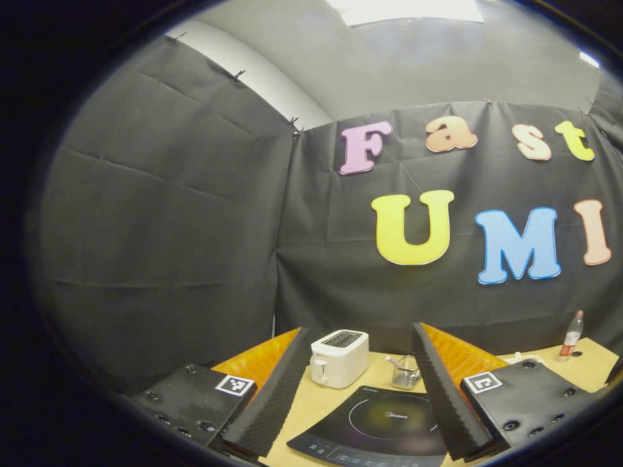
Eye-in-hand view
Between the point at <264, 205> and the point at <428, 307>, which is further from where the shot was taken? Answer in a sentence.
I'd go with the point at <264, 205>.

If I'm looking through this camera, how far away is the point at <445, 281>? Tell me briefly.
About 667 mm.

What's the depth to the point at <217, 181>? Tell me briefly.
Roughly 891 mm.

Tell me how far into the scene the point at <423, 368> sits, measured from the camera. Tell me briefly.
91 mm or so.

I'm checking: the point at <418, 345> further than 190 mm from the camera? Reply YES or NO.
NO

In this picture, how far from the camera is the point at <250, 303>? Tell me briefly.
901 mm, roughly.

